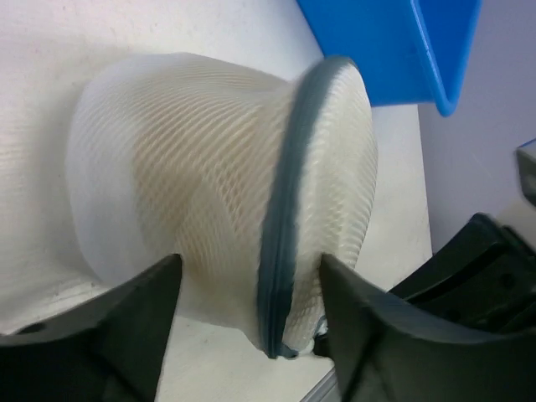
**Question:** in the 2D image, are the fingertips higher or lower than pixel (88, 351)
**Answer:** higher

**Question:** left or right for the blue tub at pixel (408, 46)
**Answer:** right

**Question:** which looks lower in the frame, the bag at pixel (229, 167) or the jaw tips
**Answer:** the jaw tips

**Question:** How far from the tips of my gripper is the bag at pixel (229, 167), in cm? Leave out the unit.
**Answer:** 4.4

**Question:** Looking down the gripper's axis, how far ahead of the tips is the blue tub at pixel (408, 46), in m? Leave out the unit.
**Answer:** 0.261

